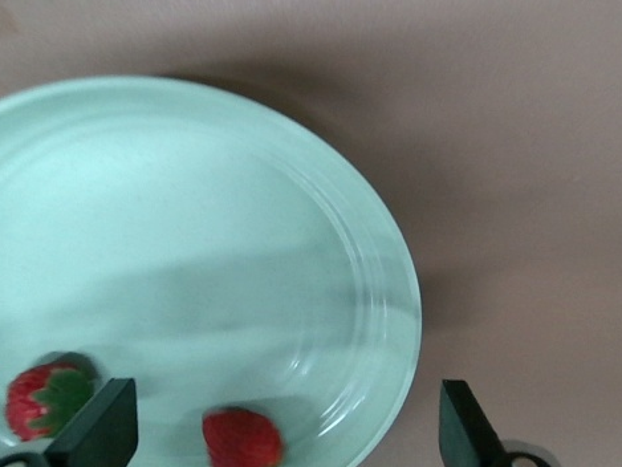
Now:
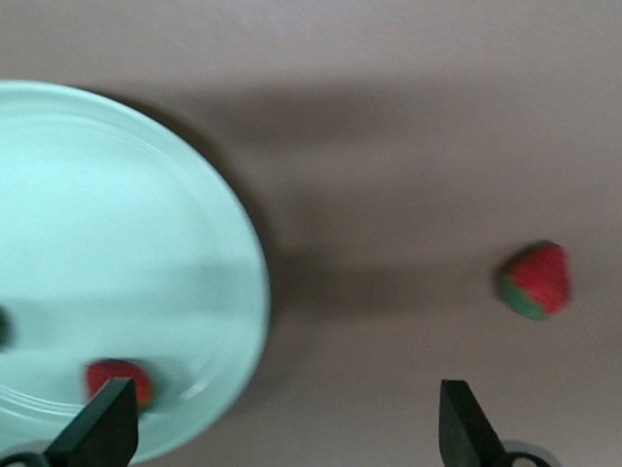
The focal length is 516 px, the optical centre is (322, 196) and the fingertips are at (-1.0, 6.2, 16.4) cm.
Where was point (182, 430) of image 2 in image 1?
out of view
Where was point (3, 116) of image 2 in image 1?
[67, 125]
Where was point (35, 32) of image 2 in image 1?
[92, 9]
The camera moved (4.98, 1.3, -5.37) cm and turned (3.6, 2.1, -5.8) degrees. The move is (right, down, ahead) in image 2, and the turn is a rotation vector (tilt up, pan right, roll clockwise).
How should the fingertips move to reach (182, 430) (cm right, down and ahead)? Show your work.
In image 1: out of view, so can't triangulate
Depth: about 26.2 cm
Right of the camera = (x - centre x) * depth / focal length = (182 - 322) * 26.2 / 516 = -7.1 cm
Down from the camera = (y - centre y) * depth / focal length = (430 - 196) * 26.2 / 516 = 11.9 cm
Offset = (right, down, depth) - fingertips = (-7.1, 11.9, 26.2) - (-1.0, 6.2, 16.4) = (-6.1, 5.7, 9.8) cm
If I closed now, would that point be between the fingertips? no
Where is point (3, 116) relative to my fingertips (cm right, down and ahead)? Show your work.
In image 1: (67, 125)
Lens distortion: small
With the camera's turn undone = (67, 125) rotated by (-3.6, -2.1, 5.8) degrees = (52, 130)
Parallax in x = 52 - 3 = 49 px
Pixels from centre = 52 - 322 = -270 px
Depth = (focal length * move right - pixels from centre * move ahead) / parallax = (516 * 4.98 - (-270) * (-5.37)) / 49 = (2569.68 - 1449.9) / 49 = 1119.78 / 49 = 22.9 cm
Right of the camera: about -14.3 cm
Down from the camera: about -3.6 cm
Offset = (right, down, depth) - fingertips = (-14.3, -3.6, 22.9) - (-1.0, 6.2, 16.4) = (-13.3, -9.8, 6.5) cm
If I closed now, would that point be between the fingertips? no
